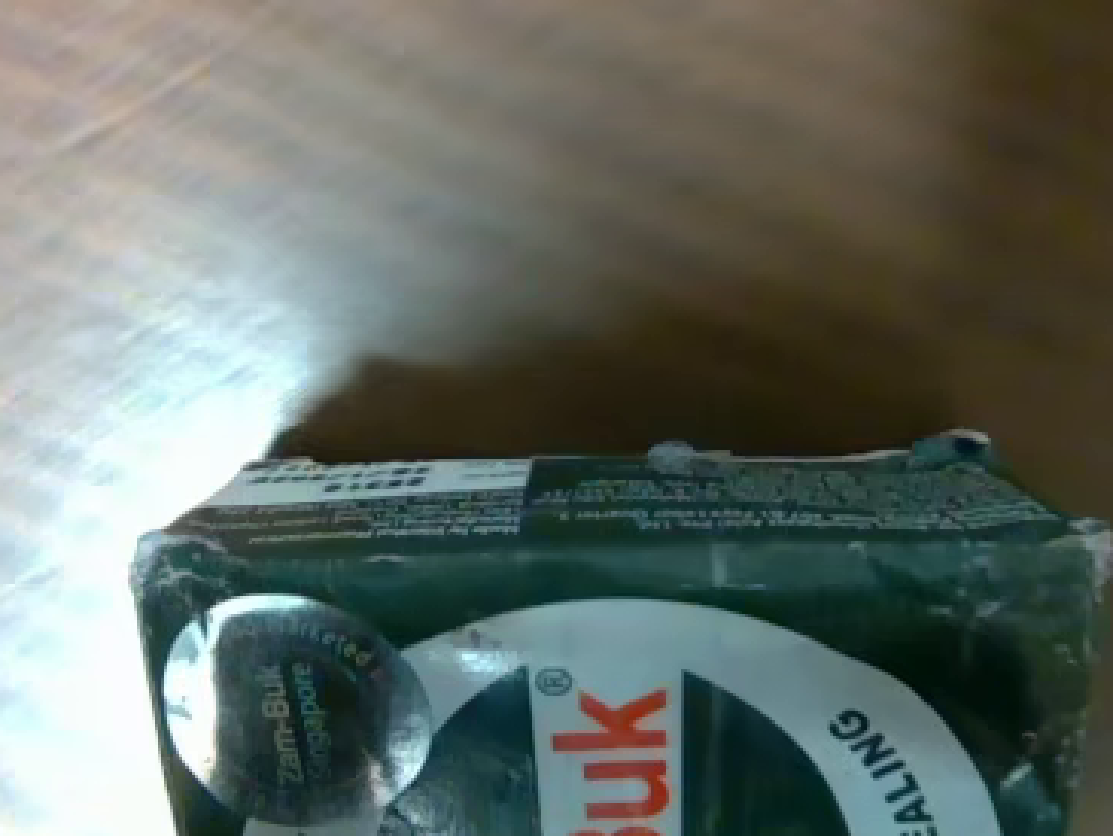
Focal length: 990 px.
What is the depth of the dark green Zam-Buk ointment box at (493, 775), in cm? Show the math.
Physical span ≈ 6.1 cm
Edges: (168, 784), (1074, 759)
Span in pixels = √((1074 - 168)² + (784 - 759)²) = 906 px
Depth = focal length × physical span / span in pixels = 990 × 6.1 / 906 = 6.7 cm
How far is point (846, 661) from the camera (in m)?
0.062
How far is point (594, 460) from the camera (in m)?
0.081
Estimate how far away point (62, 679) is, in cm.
9.3
